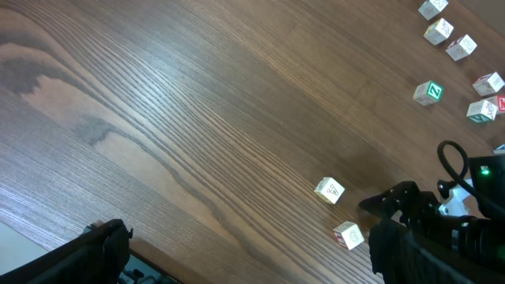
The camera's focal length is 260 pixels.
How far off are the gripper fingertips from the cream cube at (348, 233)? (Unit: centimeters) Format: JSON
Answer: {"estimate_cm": 34.8}
